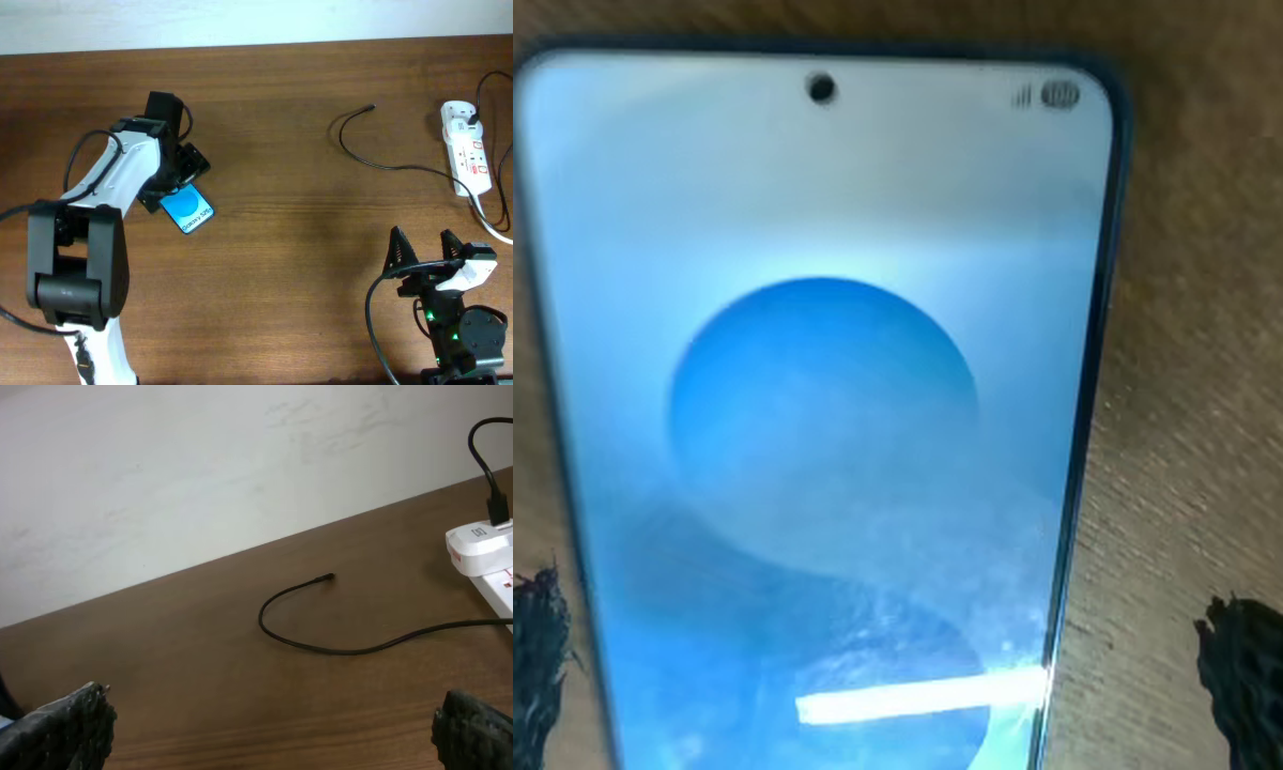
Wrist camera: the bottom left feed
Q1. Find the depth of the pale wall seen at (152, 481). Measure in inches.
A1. 23.6 in

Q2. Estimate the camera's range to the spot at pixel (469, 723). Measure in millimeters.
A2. 78 mm

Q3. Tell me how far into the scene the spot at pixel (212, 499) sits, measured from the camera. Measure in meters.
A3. 0.606 m

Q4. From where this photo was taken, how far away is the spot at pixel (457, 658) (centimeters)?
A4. 27.9 cm

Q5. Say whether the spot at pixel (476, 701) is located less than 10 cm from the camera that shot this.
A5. yes

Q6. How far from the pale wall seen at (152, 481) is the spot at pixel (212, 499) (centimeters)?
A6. 10.5 cm

